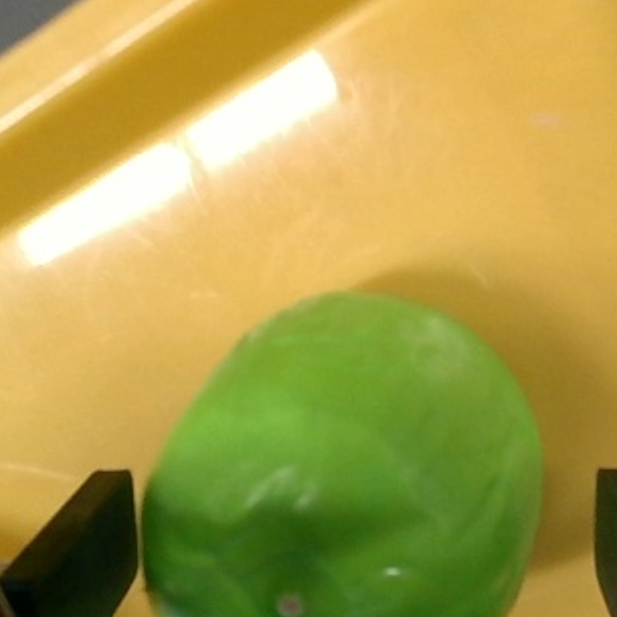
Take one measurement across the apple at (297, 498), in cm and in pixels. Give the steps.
Physical size ≈ 7.2 cm
Edges: (144, 498), (541, 498)
Apparent size = 541 − 144 = 397 px
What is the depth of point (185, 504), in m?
0.131
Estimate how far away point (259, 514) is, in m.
0.124
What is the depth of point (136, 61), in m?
0.164
